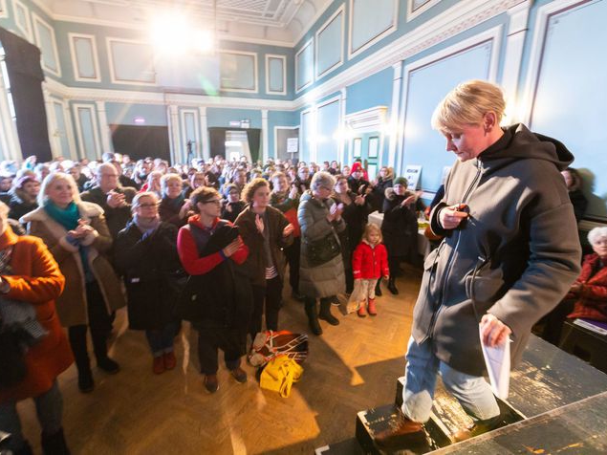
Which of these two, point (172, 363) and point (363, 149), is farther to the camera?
point (363, 149)

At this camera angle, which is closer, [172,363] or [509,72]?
[172,363]

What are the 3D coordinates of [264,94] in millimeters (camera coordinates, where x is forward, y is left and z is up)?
(13695, 1788, 6183)

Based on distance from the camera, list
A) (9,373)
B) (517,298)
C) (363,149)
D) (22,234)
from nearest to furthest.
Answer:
(517,298) < (9,373) < (22,234) < (363,149)

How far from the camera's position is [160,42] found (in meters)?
12.1

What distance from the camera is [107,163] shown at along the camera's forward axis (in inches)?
126

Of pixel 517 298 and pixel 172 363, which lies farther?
pixel 172 363

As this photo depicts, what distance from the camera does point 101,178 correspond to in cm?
309

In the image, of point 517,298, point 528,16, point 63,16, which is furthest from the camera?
point 63,16

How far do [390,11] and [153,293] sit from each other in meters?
7.12

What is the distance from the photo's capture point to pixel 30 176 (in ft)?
10.4

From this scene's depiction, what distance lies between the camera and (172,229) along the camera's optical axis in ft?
7.75

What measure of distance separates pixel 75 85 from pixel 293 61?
8.85 meters

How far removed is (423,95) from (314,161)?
6309 millimetres

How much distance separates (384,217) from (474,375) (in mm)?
3089

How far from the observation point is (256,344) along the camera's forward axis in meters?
2.65

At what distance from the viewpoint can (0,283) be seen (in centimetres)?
141

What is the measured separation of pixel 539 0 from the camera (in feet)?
11.4

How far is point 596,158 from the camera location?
10.0 ft

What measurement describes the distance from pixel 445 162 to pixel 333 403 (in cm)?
436

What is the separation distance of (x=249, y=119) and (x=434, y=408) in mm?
13964

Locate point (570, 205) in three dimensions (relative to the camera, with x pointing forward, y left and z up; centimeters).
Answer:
(90, -84, 7)

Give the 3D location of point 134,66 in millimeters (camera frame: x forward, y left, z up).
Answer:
(12333, 6940, 6634)
